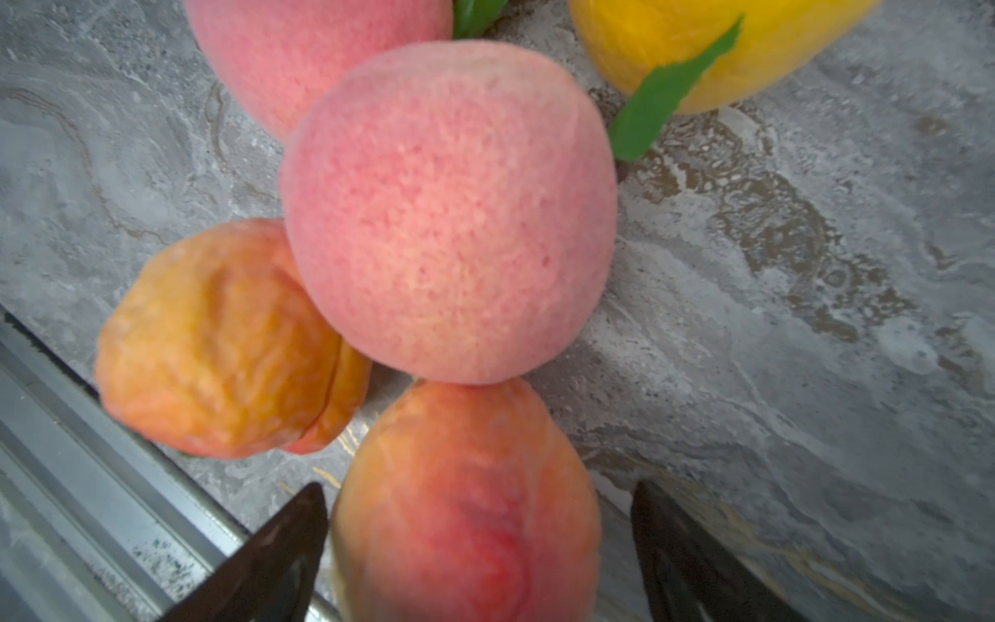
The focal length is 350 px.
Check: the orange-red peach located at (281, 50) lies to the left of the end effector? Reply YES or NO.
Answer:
YES.
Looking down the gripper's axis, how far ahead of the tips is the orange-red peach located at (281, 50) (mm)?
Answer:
Approx. 41 mm.
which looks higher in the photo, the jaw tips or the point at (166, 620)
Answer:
The jaw tips.
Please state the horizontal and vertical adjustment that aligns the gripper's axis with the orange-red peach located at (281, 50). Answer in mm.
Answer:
Left by 51 mm / up by 102 mm.
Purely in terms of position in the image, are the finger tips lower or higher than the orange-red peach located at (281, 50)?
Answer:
Lower.
